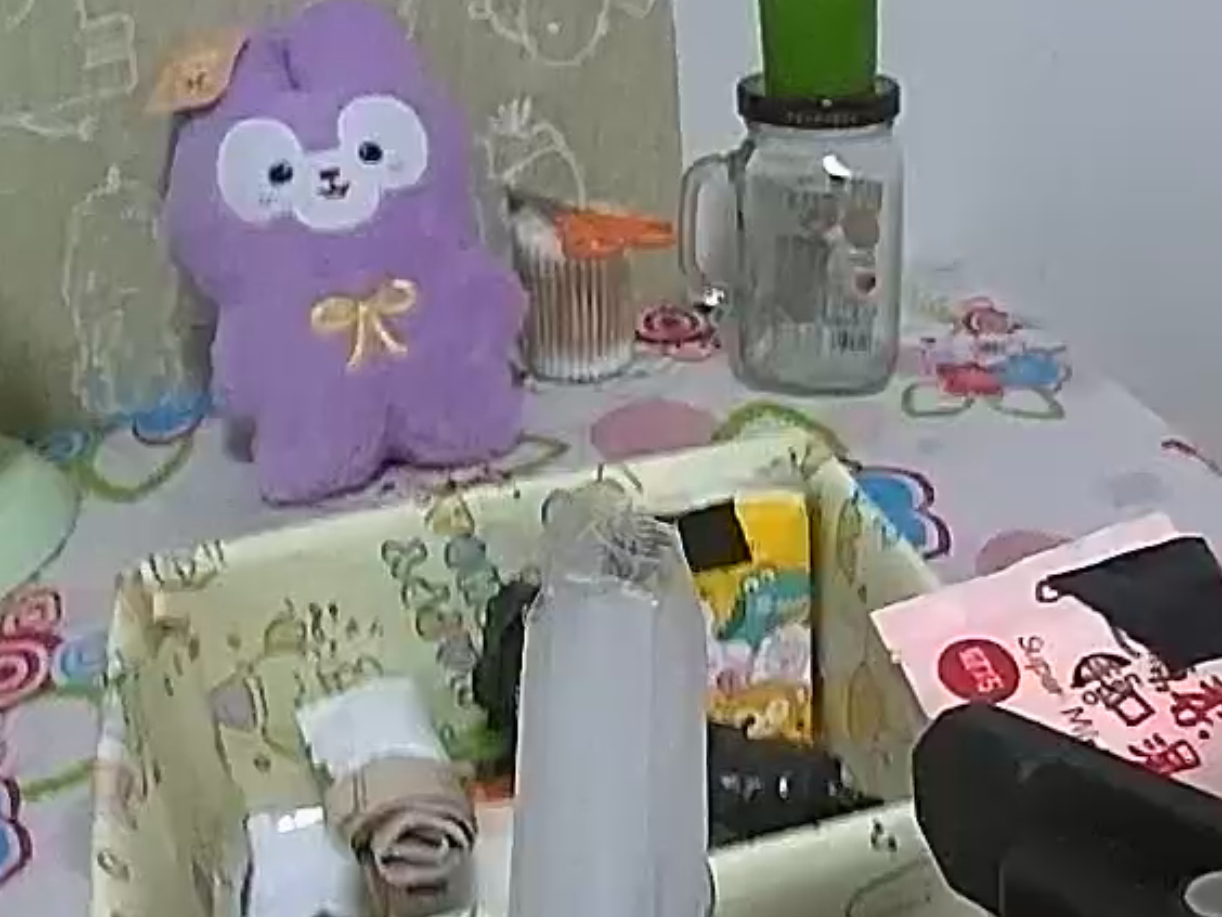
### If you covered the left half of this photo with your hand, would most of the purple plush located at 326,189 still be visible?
no

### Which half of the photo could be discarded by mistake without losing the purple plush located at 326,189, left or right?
right

